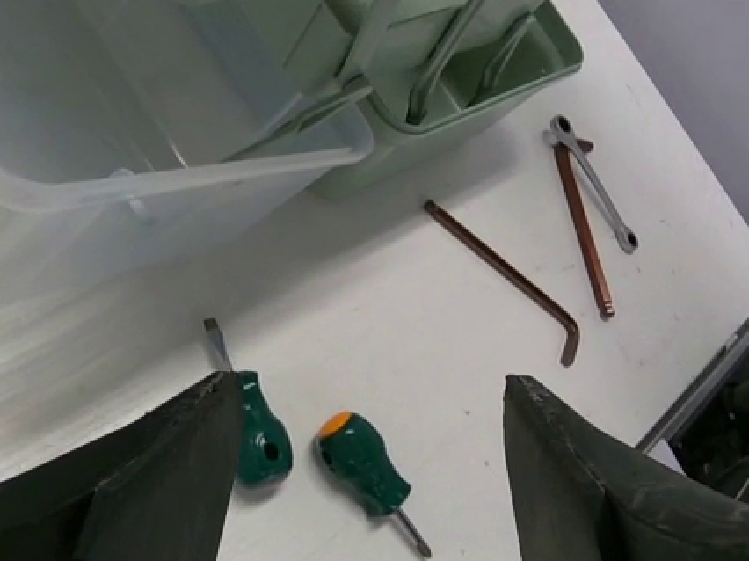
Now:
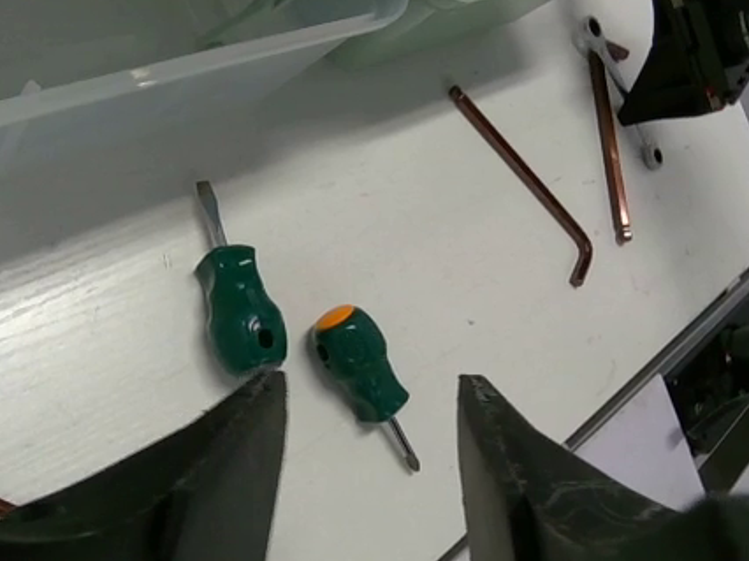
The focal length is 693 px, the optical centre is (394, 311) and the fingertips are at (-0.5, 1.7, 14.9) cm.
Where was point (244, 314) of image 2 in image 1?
[251, 432]
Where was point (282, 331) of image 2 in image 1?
[286, 443]
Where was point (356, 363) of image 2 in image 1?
[357, 463]
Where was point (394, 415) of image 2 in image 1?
[400, 507]
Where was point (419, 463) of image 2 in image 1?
[430, 550]
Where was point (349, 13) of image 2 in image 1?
[330, 148]
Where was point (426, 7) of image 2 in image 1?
[388, 146]
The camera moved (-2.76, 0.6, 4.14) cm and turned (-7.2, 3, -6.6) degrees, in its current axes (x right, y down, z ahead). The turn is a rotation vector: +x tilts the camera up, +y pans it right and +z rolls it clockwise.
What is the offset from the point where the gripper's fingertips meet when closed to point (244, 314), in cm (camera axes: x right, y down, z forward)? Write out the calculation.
Same point in image 1: (251, 432)
Lens distortion: small
Corrected for the turn = (251, 432) rotated by (7.2, -3, 6.6) degrees = (207, 326)
Disparity in x = 207 - 244 = -37 px
Pixels from centre = 207 - 394 = -187 px
Depth = (focal length * move right - pixels from centre * move ahead) / disparity = (693 * (-2.76) - (-187) * 4.14) / (-37) = (-1912.68 - (-774.18)) / (-37) = -1138.5 / (-37) = 30.8 cm
Right of the camera = (x - centre x) * depth / focal length = (244 - 394) * 30.8 / 693 = -6.7 cm
Down from the camera = (y - centre y) * depth / focal length = (314 - 311) * 30.8 / 693 = 0.1 cm
From the fingertips = (right, down, depth) - fingertips = (-6.7, 0.1, 30.8) - (-0.5, 1.7, 14.9) = (-6.2, -1.6, 15.9) cm
Would closing now pinch that exact spot? no
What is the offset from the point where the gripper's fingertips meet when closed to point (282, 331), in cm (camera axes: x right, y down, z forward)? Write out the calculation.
Same point in image 1: (286, 443)
Lens distortion: small
Corrected for the turn = (286, 443) rotated by (7.2, -3, 6.6) degrees = (241, 340)
Disparity in x = 241 - 282 = -41 px
Pixels from centre = 241 - 394 = -153 px
Depth = (focal length * move right - pixels from centre * move ahead) / disparity = (693 * (-2.76) - (-153) * 4.14) / (-41) = (-1912.68 - (-633.42)) / (-41) = -1279.26 / (-41) = 31.2 cm
Right of the camera = (x - centre x) * depth / focal length = (282 - 394) * 31.2 / 693 = -5.0 cm
Down from the camera = (y - centre y) * depth / focal length = (331 - 311) * 31.2 / 693 = 0.9 cm
From the fingertips = (right, down, depth) - fingertips = (-5.0, 0.9, 31.2) - (-0.5, 1.7, 14.9) = (-4.5, -0.8, 16.3) cm
Would closing now pinch that exact spot? no
